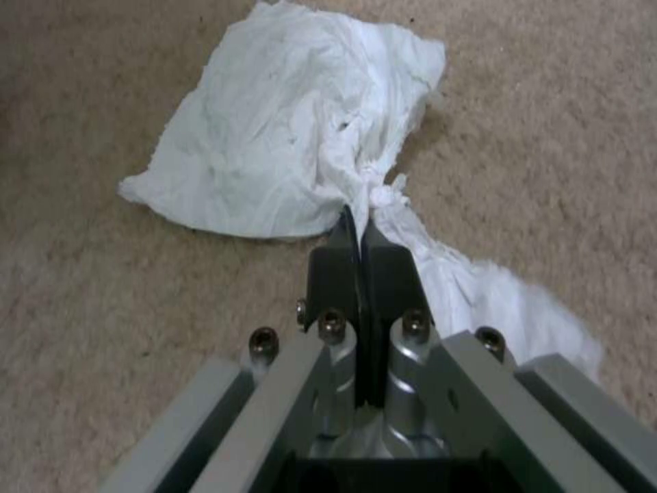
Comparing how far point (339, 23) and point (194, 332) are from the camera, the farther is point (339, 23).
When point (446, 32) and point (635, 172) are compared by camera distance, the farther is point (446, 32).
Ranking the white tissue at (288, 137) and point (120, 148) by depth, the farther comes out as point (120, 148).
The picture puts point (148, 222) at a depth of 150 millimeters.
